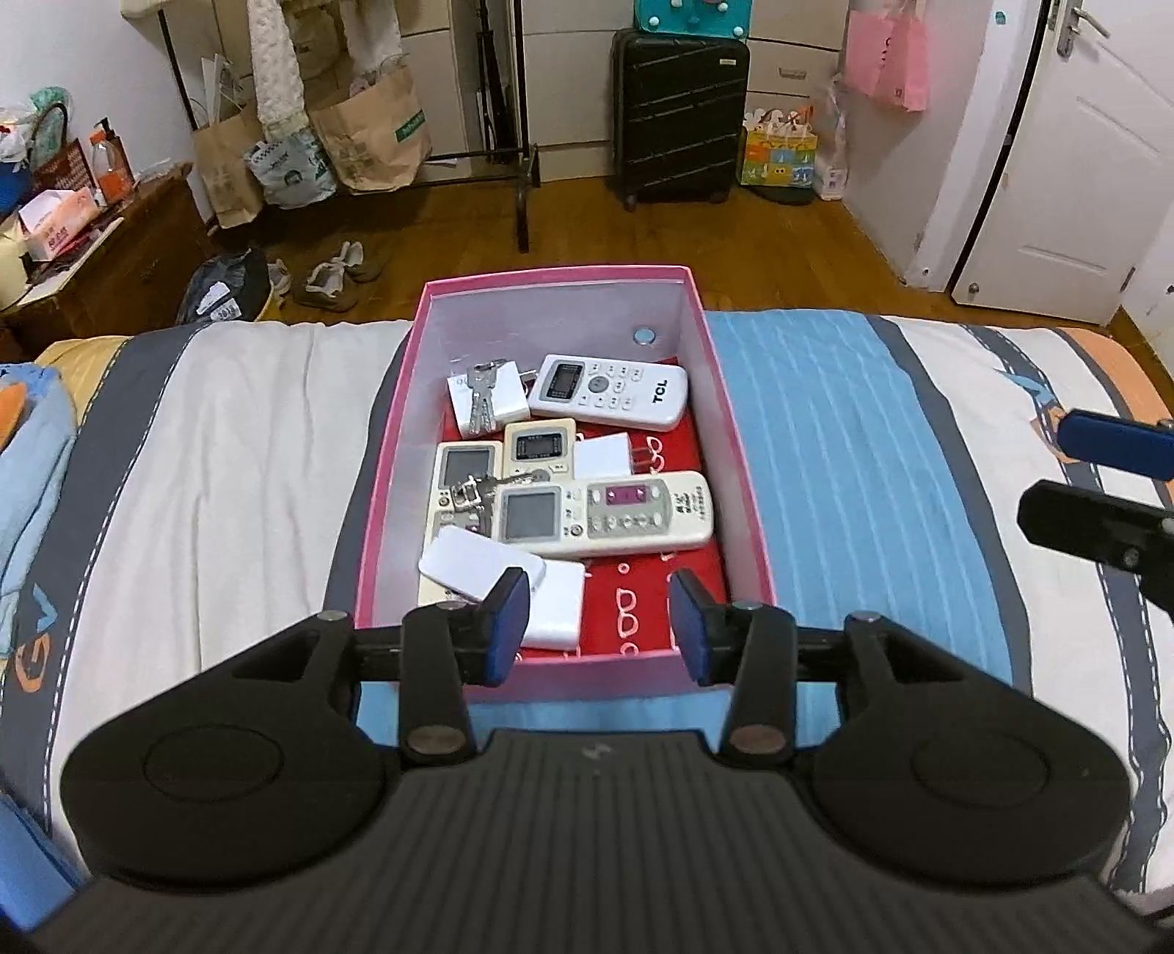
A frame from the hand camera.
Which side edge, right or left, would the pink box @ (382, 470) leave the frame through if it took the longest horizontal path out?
Right.
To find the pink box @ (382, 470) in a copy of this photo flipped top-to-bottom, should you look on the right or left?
Left.
